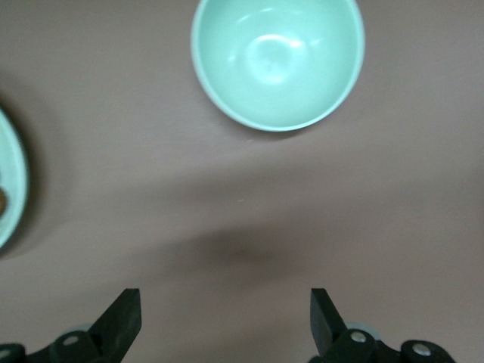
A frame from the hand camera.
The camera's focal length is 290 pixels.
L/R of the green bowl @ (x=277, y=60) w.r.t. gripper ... right
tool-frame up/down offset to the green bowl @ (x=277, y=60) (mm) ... up 169
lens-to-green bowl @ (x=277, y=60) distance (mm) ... 276
